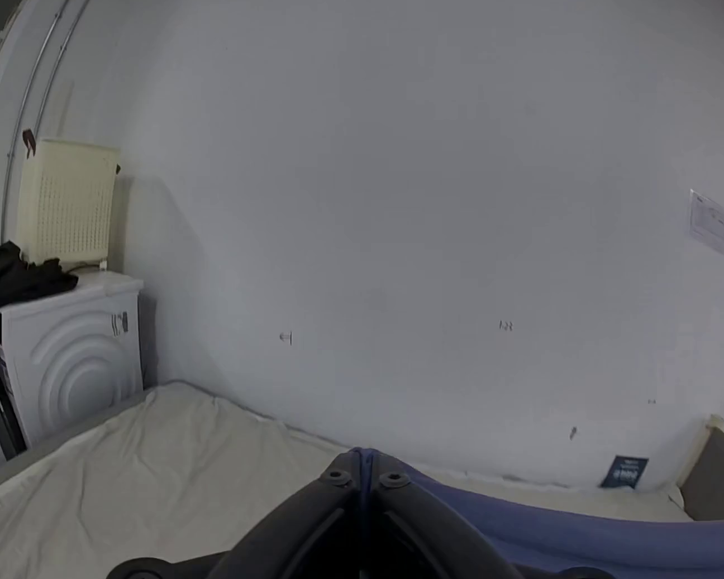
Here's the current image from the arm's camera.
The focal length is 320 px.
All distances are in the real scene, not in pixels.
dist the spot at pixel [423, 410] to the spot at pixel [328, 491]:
908mm.
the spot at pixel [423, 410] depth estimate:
909mm.
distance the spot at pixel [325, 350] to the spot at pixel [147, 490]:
643mm.
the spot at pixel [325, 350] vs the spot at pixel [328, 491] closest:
The spot at pixel [328, 491].
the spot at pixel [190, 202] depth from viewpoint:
1039mm.
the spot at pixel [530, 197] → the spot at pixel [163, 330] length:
1391mm.
